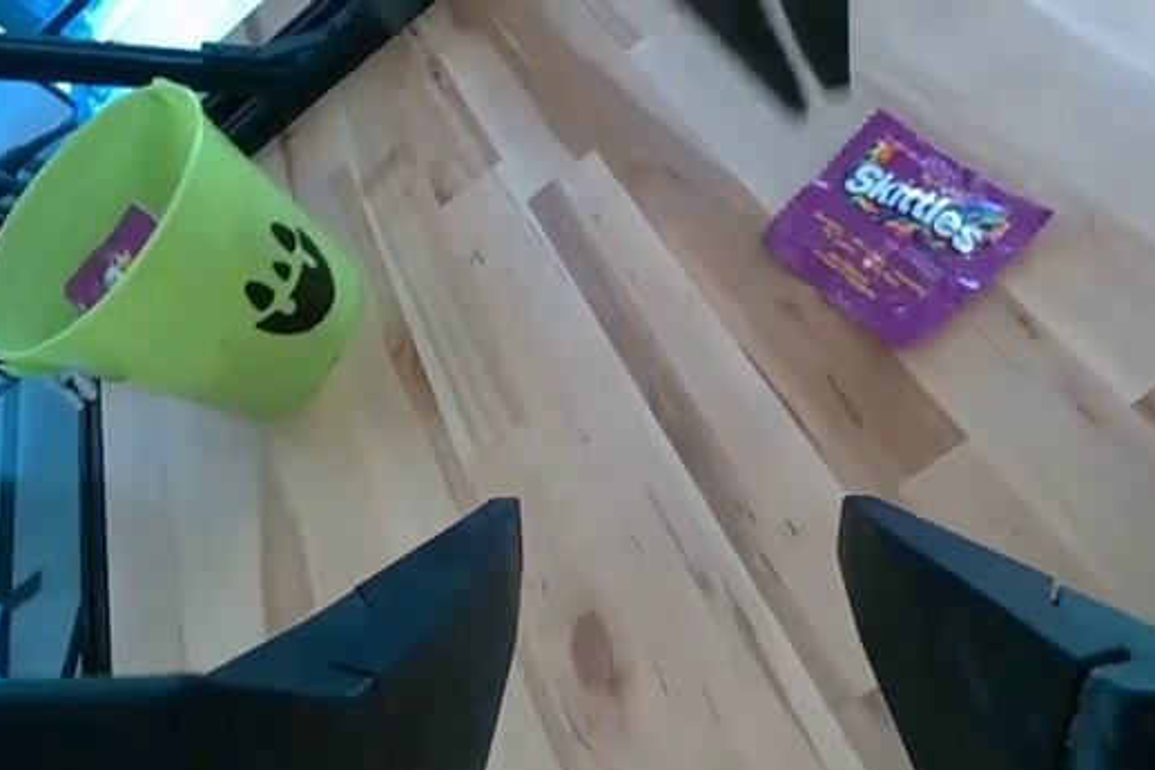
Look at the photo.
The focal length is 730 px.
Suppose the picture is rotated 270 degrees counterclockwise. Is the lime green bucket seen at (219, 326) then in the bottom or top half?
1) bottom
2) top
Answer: 2
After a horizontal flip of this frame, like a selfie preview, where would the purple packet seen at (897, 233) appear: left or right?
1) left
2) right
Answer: 1
